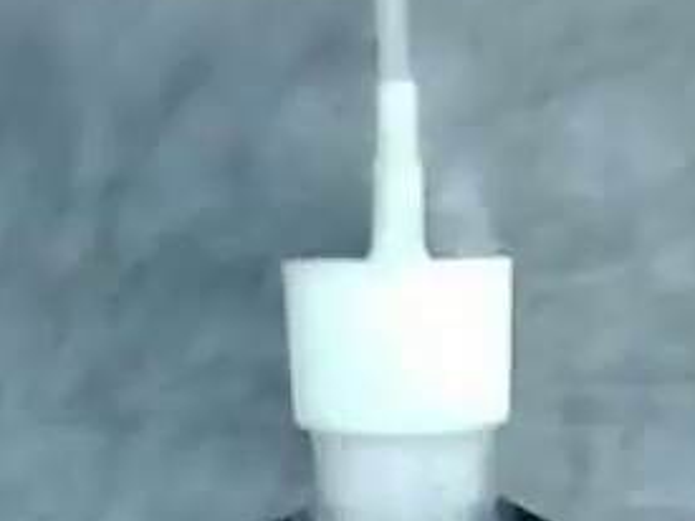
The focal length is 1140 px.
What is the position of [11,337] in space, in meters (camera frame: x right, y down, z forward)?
(-0.038, 0.009, 0.133)

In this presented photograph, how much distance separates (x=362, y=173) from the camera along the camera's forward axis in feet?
0.397

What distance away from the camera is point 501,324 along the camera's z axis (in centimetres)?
11.4

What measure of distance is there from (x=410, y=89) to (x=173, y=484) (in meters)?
0.054

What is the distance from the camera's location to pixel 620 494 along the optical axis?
0.413 feet

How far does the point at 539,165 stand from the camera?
11.8 centimetres

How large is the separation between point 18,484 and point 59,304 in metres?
0.024

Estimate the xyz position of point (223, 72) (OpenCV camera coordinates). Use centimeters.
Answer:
(-1.3, -1.9, 12.1)

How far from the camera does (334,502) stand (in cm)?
11.8

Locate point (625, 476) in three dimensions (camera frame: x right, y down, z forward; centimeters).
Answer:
(3.1, 2.4, 12.5)

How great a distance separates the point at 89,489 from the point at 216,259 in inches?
1.32

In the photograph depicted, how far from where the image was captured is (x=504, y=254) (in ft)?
0.396

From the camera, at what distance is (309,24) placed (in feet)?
0.387

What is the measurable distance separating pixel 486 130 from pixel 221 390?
42 millimetres

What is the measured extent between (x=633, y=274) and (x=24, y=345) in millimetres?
69

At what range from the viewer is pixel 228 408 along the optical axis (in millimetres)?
131

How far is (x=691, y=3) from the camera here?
112mm
